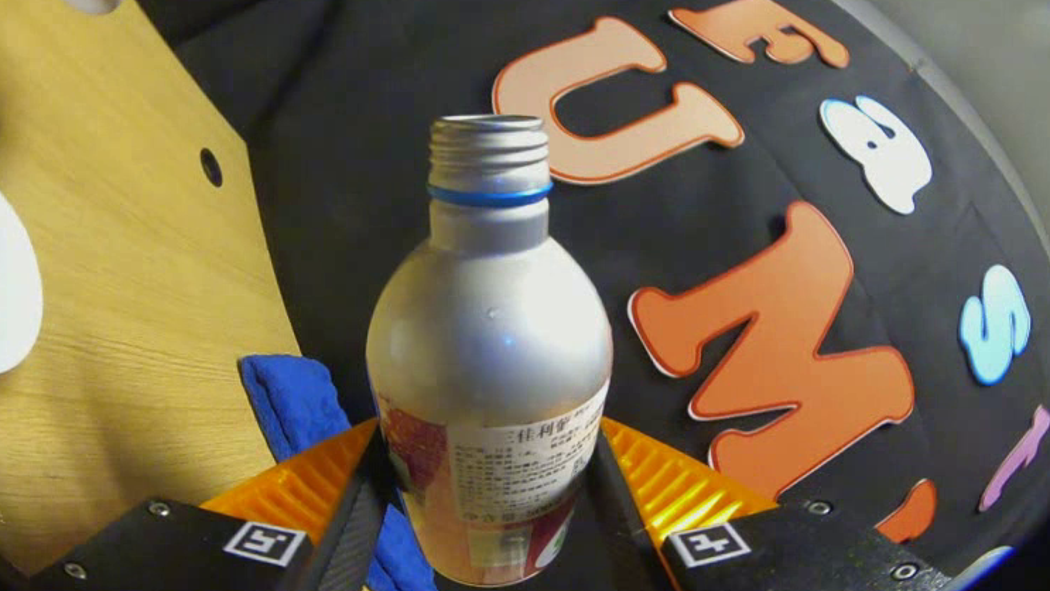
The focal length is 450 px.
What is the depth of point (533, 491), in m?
0.098
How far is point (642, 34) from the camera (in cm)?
73.7
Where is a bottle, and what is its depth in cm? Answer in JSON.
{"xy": [491, 338], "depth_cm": 8.8}
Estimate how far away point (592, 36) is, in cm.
73.7
